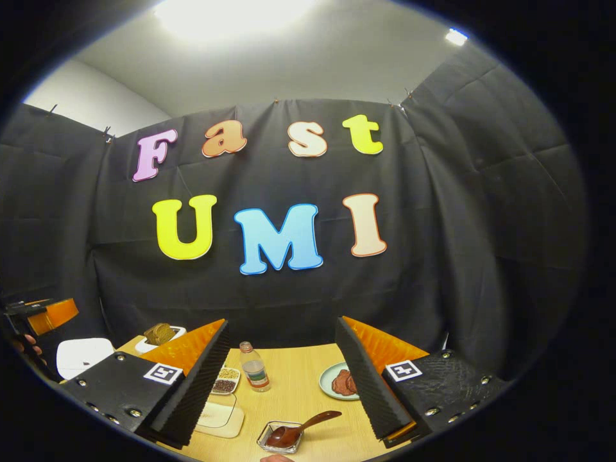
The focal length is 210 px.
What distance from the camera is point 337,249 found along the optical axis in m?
0.889

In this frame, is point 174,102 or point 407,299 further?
point 174,102

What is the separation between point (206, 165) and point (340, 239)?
2.456 feet

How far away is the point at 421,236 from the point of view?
0.904m

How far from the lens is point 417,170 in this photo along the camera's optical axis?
3.140 feet

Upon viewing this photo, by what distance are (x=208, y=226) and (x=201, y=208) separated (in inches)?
4.08

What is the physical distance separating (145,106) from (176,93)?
0.420 metres

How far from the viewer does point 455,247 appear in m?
0.757

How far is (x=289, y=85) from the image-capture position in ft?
5.948

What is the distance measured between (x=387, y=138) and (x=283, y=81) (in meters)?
1.661

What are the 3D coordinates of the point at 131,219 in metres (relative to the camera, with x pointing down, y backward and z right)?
(-0.071, -0.720, -0.839)

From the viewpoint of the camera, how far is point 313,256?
0.877 m

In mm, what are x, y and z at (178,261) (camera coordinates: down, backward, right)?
(158, -797, -586)

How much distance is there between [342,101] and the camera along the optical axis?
1.043 m

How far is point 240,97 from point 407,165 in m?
2.140

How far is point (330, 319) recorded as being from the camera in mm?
843

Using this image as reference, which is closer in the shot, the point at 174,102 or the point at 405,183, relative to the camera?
the point at 405,183

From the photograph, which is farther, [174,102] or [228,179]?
[174,102]

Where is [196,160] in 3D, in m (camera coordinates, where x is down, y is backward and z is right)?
(-0.404, -0.866, -0.542)

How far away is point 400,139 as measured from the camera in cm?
99.9

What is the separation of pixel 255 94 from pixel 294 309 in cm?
253.0
